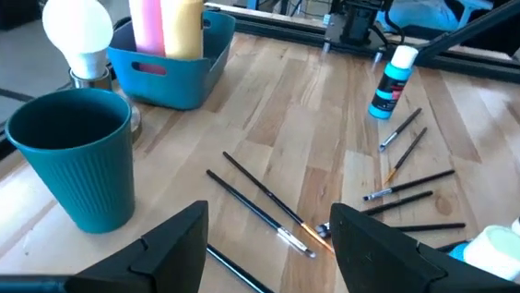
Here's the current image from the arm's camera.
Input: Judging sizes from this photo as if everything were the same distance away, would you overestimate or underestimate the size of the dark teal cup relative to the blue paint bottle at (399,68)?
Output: overestimate
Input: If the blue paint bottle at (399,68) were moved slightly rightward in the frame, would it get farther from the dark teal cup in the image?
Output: yes
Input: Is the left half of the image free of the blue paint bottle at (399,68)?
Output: yes
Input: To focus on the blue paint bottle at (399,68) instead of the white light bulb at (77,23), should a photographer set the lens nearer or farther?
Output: farther
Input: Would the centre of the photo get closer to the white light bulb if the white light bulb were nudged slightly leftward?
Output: no
